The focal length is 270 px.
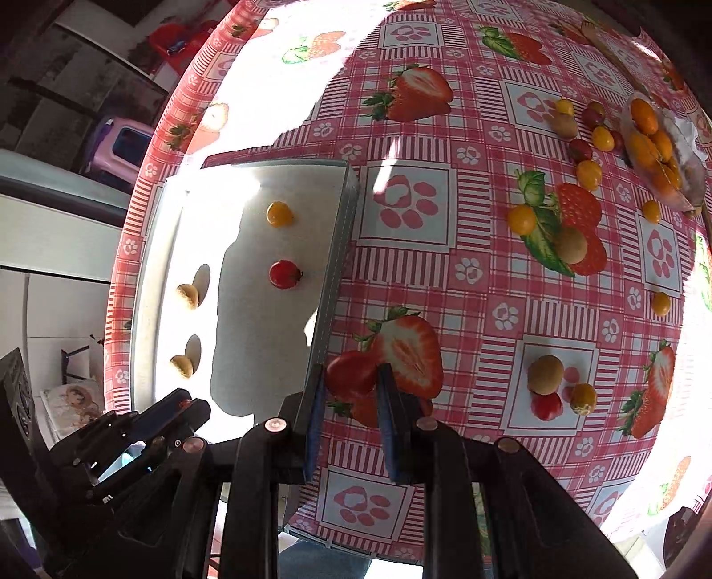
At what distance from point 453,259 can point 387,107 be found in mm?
151

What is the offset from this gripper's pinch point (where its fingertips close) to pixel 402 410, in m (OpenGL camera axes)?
(0.017, 0.001, 0.044)

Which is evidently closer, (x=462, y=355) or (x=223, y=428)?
(x=462, y=355)

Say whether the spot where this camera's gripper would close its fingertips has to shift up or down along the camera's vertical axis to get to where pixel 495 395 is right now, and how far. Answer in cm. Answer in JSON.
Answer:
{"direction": "down", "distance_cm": 2.6}

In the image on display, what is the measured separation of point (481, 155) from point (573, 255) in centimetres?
10.3

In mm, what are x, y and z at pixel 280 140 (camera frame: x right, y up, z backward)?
(-66, 158, -225)

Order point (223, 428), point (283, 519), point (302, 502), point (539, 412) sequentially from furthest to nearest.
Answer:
point (223, 428) → point (302, 502) → point (283, 519) → point (539, 412)

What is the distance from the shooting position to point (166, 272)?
0.25 metres

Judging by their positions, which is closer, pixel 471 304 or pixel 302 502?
pixel 471 304

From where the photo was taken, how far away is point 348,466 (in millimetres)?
186

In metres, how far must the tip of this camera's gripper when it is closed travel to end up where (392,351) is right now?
0.06

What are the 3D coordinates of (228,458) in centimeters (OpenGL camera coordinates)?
(-3.5, -4.5, -6.5)

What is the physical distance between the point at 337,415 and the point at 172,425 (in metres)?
0.12

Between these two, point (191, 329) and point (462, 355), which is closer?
point (462, 355)

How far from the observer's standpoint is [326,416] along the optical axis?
0.19 m

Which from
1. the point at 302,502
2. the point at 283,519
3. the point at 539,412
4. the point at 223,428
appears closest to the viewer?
the point at 539,412

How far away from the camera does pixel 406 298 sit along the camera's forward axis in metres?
0.18

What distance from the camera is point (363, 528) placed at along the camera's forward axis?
6.96 inches

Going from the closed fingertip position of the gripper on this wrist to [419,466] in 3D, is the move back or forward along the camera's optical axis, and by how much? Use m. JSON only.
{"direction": "back", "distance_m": 0.062}

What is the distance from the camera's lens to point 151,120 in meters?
1.10

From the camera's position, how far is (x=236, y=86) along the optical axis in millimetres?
256

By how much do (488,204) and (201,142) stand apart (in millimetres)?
319

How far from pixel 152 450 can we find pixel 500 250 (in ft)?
0.84

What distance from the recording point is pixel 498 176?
6.62 inches

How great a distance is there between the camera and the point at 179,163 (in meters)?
0.25

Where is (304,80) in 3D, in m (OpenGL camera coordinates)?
(-0.049, 0.247, -0.226)

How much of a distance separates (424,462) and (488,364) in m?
0.12
